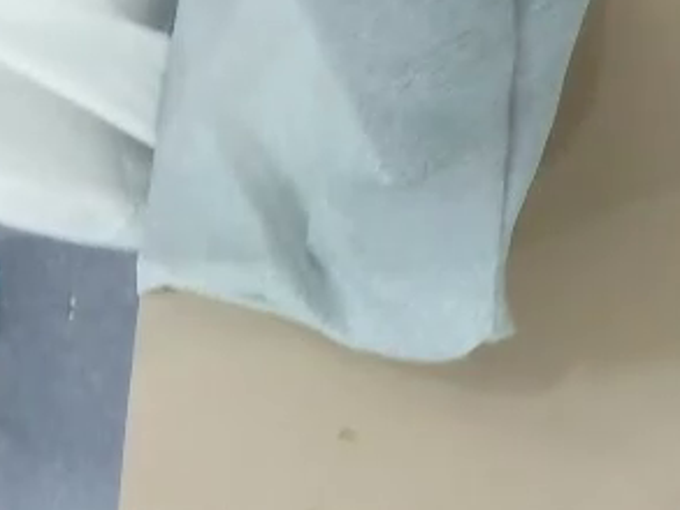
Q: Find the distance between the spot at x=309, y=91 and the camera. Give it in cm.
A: It's about 52.4 cm away.
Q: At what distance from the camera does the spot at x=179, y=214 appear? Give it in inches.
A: I'd estimate 22.9 in.
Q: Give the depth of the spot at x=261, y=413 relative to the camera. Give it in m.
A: 0.548 m.
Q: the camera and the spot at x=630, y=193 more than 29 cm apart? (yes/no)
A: yes
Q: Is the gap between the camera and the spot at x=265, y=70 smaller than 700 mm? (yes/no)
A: yes
